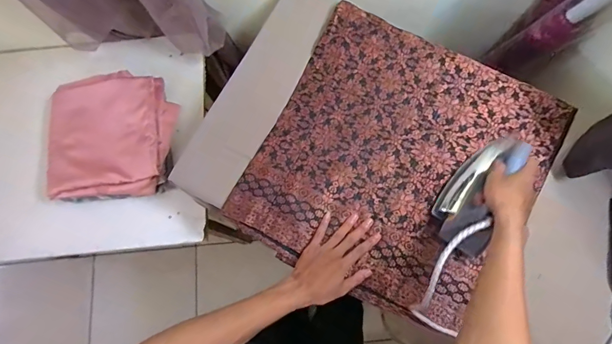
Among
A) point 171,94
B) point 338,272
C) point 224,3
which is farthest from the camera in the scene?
point 171,94

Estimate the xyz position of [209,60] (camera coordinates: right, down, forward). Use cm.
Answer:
(-22.4, -25.9, 88.2)

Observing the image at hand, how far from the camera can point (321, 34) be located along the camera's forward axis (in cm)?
73.2

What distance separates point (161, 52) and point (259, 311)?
0.663 metres

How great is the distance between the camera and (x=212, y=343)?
438 millimetres

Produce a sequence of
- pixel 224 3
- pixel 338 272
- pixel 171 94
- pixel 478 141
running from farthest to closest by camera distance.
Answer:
pixel 171 94, pixel 224 3, pixel 478 141, pixel 338 272

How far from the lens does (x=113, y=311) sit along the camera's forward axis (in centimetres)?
143.7

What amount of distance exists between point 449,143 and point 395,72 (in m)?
0.164

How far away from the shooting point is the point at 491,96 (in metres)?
0.693

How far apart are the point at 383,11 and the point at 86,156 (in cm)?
68.6

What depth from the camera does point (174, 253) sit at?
4.749ft

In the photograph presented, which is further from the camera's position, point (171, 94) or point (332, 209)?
point (171, 94)

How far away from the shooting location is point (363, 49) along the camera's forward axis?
71.2 cm

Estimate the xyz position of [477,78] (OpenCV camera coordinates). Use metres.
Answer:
(0.319, -0.173, 0.699)

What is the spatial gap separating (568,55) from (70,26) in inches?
42.16

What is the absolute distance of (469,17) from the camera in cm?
91.1

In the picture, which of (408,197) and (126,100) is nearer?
(408,197)

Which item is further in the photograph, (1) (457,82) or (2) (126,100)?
(2) (126,100)

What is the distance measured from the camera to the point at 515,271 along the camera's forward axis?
416 mm

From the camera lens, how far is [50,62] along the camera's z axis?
3.027 ft

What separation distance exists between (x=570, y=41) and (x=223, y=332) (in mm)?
888

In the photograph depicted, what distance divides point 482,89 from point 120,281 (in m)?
1.380

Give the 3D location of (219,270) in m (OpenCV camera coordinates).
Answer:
(-0.328, 0.373, 1.448)
